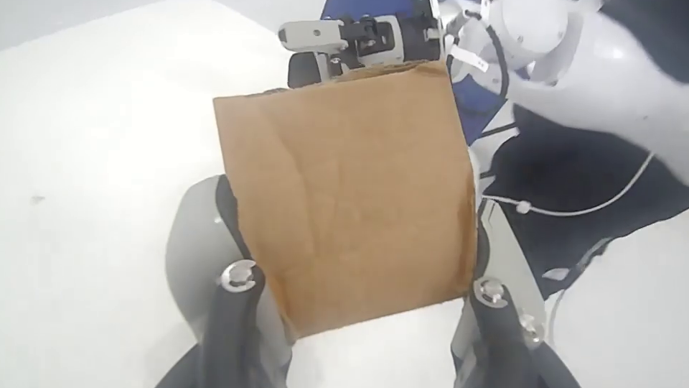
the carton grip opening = 0.08 meters
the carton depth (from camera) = 0.11 meters
